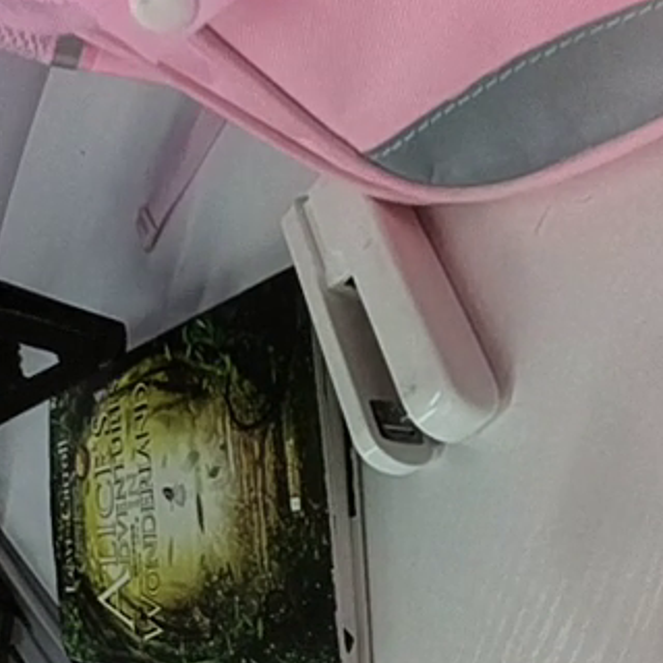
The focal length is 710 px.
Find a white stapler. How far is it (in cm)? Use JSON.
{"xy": [407, 365], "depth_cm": 19.6}
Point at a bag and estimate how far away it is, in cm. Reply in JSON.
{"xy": [429, 54], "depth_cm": 13.8}
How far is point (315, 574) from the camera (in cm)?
23.4
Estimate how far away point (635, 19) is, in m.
0.123
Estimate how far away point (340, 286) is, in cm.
22.7
